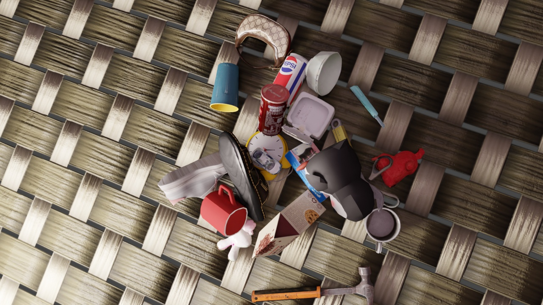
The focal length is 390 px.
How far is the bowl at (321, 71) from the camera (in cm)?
102.1
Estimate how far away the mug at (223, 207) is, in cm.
101.1
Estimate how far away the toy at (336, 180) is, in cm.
91.2
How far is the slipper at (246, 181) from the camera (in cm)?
99.3
